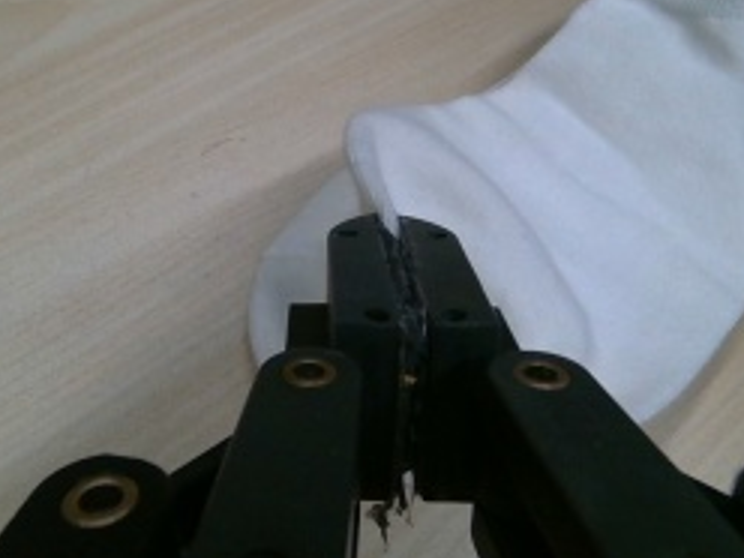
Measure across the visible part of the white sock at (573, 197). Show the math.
Actual size ≈ 8.8 cm
Edges: (507, 82), (682, 386)
Size in the image = √((682 - 507)² + (386 - 82)²) = 351 px
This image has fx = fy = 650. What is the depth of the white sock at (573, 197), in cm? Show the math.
Depth = focal length × actual size / size in the image = 650 × 8.8 / 351 = 16.3 cm
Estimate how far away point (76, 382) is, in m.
0.130
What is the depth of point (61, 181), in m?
0.150
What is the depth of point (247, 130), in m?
0.169
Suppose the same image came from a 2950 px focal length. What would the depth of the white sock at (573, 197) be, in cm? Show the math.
Depth = focal length × actual size / size in the image = 2950 × 8.8 / 351 = 74.0 cm
